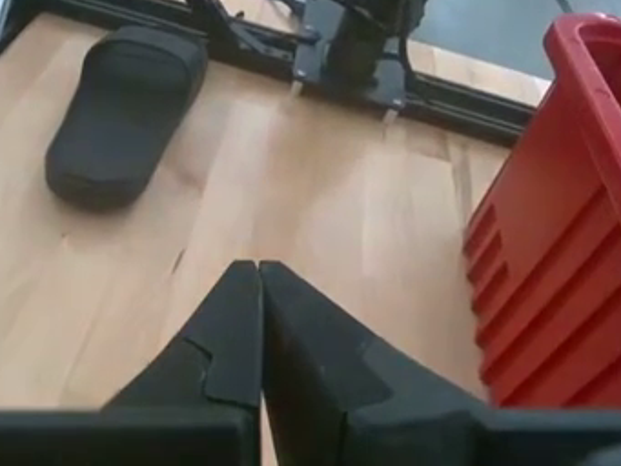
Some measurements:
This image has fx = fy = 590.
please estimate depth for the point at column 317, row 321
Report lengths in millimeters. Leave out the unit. 81
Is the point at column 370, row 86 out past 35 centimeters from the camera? Yes.
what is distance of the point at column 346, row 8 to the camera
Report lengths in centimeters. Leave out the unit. 63
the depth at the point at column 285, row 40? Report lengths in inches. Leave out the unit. 27
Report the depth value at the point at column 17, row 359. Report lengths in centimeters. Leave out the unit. 35
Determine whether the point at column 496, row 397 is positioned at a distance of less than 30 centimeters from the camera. No.
